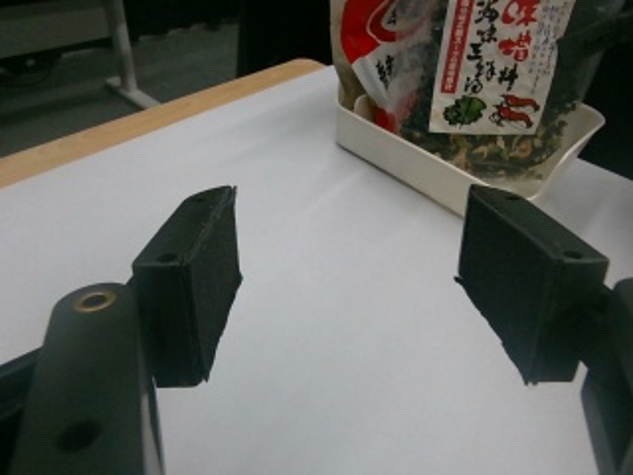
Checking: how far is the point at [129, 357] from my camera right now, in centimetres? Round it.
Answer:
From the lens, the point at [129, 357] is about 6 cm away.
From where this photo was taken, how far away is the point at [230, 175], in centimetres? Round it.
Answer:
The distance from the camera to the point at [230, 175] is 42 cm.
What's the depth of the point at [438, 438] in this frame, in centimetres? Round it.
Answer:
Measured from the camera, the point at [438, 438] is 25 cm away.
